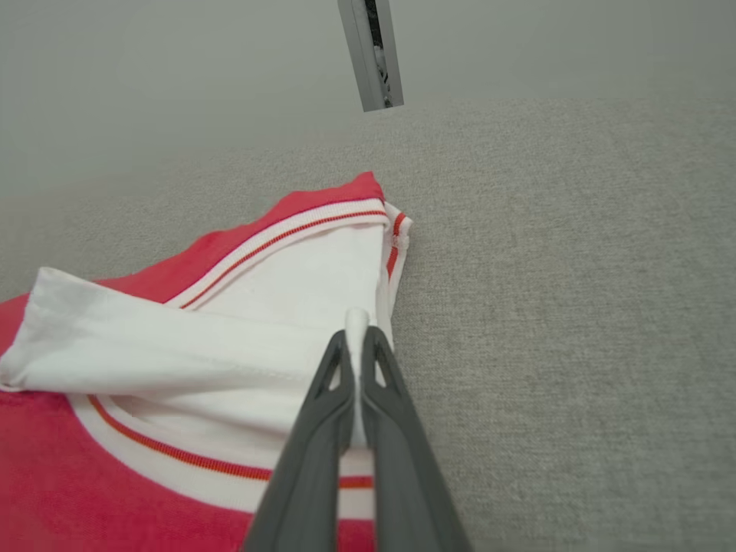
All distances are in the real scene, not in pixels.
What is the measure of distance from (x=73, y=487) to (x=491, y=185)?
227 millimetres

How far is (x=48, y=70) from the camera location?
0.61 m

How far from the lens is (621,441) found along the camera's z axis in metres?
0.11

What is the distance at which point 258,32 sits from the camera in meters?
0.56

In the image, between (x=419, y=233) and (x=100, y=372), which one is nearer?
(x=100, y=372)

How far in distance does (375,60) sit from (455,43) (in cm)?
11.7

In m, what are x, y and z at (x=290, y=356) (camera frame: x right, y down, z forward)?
(-0.024, 0.025, 0.116)

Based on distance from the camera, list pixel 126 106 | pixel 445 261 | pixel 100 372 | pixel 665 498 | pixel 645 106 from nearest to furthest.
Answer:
pixel 665 498, pixel 100 372, pixel 445 261, pixel 645 106, pixel 126 106

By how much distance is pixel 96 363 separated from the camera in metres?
0.12

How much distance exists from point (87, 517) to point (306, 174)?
8.74 inches

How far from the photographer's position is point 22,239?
1.022 ft

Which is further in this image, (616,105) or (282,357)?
(616,105)

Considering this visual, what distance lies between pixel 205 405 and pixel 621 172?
0.22 m

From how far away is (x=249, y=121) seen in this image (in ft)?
2.13

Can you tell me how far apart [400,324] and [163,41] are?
64.8 centimetres

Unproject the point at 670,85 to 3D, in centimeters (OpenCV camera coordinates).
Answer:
(20.0, -12.6, 26.0)

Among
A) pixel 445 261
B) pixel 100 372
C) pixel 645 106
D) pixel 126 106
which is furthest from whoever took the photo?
pixel 126 106

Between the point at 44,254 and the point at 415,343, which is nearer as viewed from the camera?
the point at 415,343

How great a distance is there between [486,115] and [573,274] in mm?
168

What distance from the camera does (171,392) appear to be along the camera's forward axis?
119mm

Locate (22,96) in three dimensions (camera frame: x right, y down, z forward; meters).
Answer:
(-0.605, -0.317, 0.638)

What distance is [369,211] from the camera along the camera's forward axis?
0.15 meters

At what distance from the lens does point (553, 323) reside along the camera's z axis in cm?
14.1
